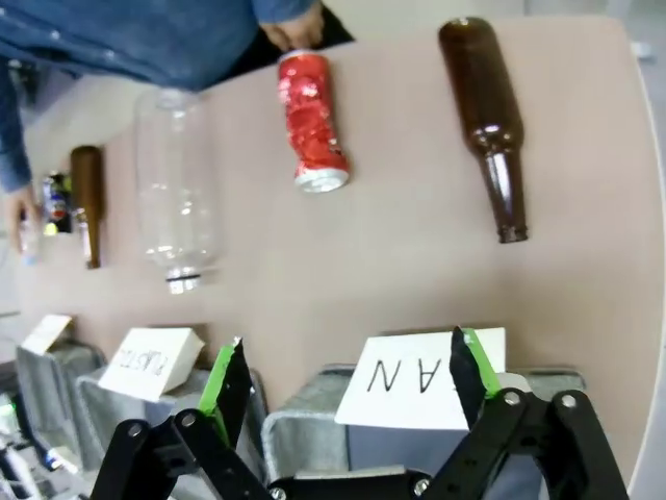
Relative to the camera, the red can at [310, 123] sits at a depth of 33.0 cm.
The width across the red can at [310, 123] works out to 4.3 cm.
